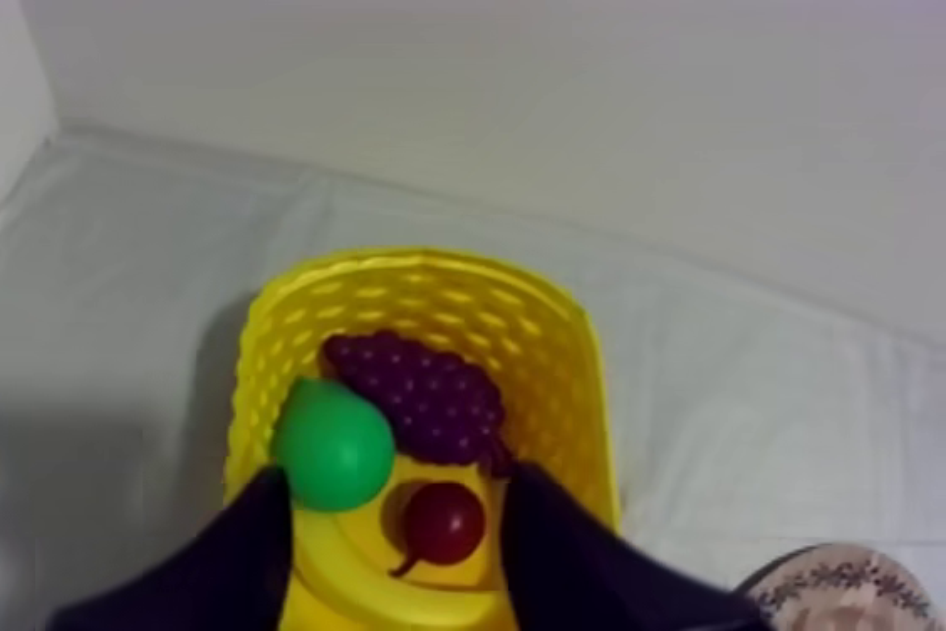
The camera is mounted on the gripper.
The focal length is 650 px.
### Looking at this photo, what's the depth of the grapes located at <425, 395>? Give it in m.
roughly 0.393 metres

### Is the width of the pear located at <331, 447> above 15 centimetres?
nope

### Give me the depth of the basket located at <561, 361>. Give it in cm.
roughly 37.8 centimetres

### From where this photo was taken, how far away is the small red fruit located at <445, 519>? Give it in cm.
roughly 36.5 centimetres

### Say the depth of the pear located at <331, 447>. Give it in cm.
roughly 35.0 centimetres

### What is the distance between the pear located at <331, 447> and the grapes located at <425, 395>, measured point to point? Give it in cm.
roughly 7.3 centimetres

